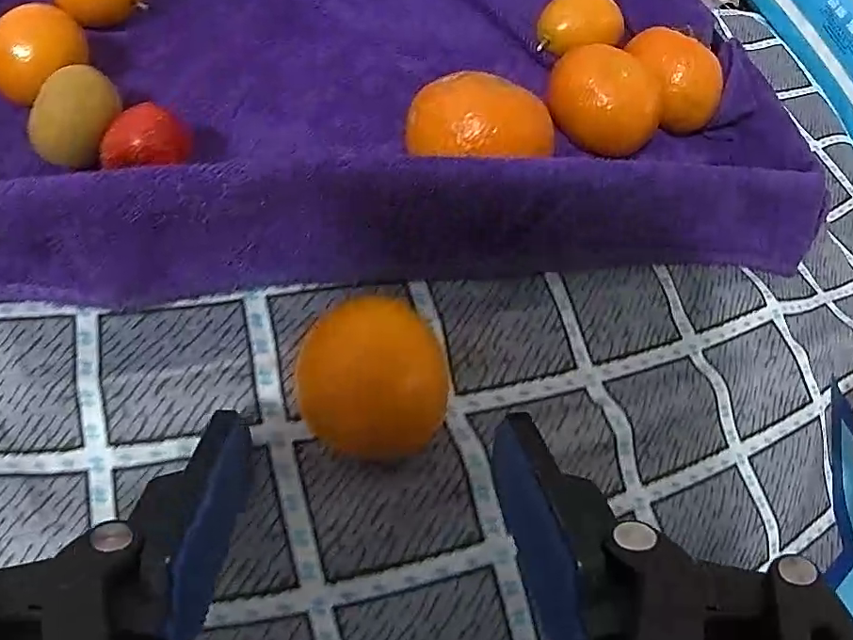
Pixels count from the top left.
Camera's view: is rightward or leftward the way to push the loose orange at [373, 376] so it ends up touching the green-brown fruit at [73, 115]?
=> leftward
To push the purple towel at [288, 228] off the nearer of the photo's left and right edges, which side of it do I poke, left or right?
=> right
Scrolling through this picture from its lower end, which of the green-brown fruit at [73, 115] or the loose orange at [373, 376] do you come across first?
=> the loose orange
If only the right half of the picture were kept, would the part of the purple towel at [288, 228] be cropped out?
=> yes
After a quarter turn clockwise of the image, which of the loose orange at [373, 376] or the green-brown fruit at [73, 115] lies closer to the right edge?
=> the green-brown fruit
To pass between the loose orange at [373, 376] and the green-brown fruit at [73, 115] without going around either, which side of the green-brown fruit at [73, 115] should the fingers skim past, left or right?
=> right
